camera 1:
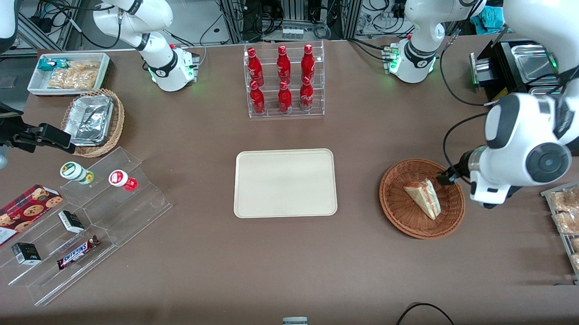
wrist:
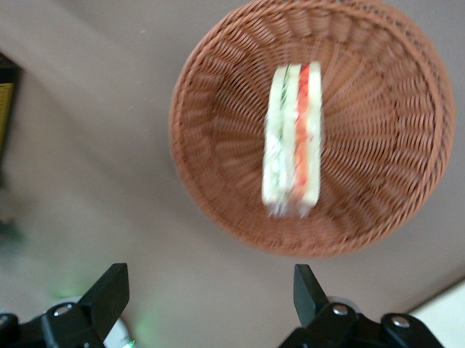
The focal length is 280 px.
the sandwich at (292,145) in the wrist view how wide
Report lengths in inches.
about 2.1 inches
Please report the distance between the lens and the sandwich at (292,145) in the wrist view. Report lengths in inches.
about 10.2 inches
